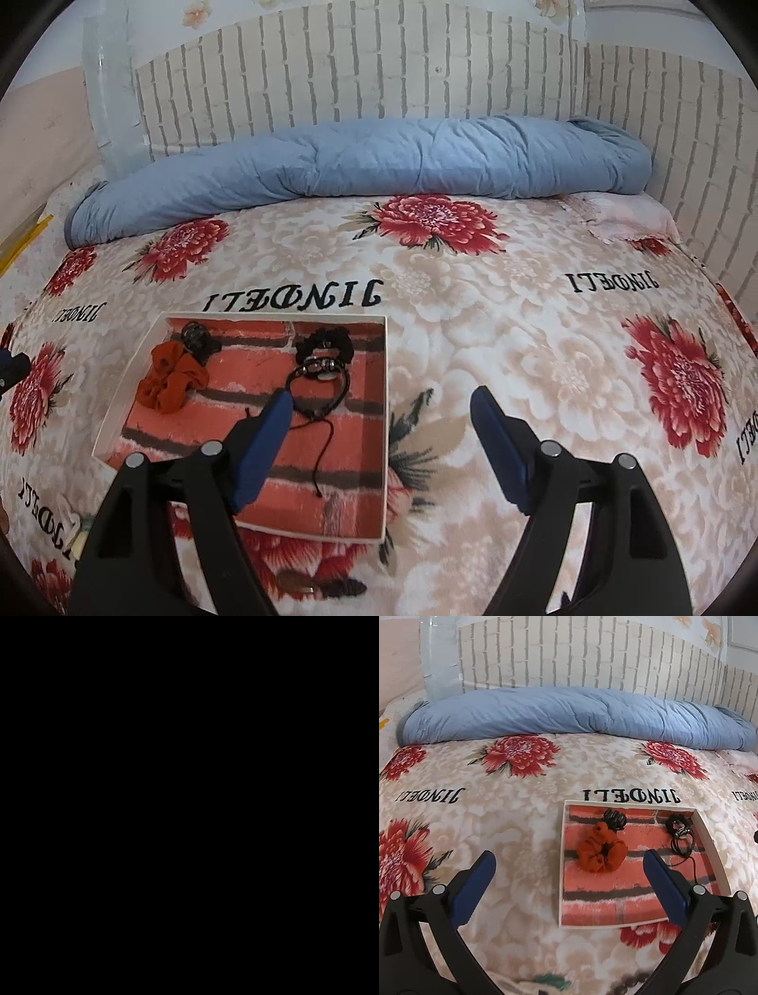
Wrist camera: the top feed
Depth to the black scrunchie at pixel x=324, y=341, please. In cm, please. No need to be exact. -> Roughly 32 cm.
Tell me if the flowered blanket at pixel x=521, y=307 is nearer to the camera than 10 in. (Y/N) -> N.
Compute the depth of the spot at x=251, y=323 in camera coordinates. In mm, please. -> Approximately 345 mm.
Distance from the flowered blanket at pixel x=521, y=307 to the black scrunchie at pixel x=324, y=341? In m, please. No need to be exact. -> It comes to 0.26 m.
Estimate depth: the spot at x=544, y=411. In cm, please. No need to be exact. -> Maybe 26 cm.
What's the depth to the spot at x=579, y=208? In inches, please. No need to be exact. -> I'd say 23 in.
